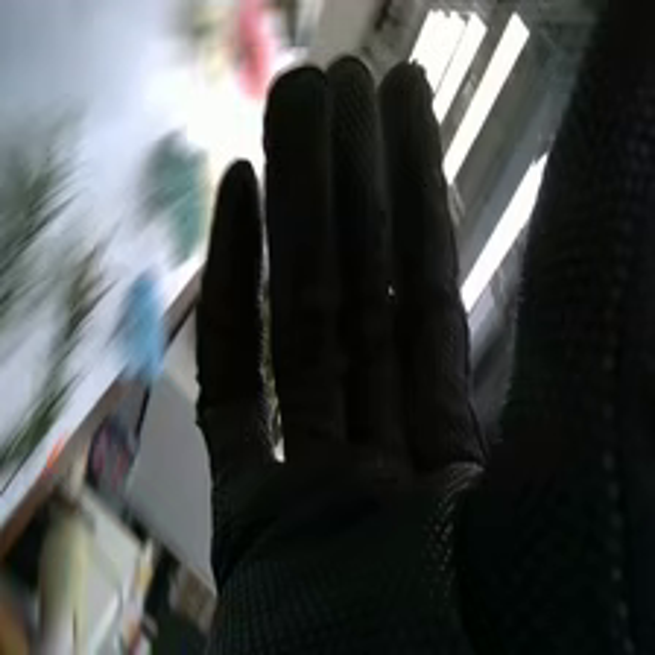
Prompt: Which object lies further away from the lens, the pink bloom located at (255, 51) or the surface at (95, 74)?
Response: The more distant is the pink bloom located at (255, 51).

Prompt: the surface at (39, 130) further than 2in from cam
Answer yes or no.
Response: Yes.

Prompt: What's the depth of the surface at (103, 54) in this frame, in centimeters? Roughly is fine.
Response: The camera is 13cm from the surface at (103, 54).

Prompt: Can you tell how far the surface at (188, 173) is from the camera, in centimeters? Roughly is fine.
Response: Somewhere near 23cm.

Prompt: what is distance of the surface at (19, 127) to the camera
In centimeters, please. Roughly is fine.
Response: It's 11cm away.

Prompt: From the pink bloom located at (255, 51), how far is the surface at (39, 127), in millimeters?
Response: 156mm

